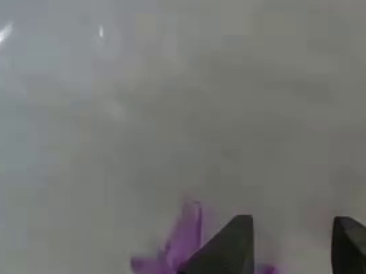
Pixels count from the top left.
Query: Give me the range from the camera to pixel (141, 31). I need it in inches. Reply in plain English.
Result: The depth is 4.3 in.
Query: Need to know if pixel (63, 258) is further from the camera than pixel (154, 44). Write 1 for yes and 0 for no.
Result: 1
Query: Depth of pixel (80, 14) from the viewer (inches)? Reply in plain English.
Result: It's about 4.5 in away.
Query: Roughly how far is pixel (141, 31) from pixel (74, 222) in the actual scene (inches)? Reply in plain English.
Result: Roughly 2.2 in in a straight line.
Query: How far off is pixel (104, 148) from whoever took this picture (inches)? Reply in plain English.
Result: Roughly 4.7 in from the viewpoint.
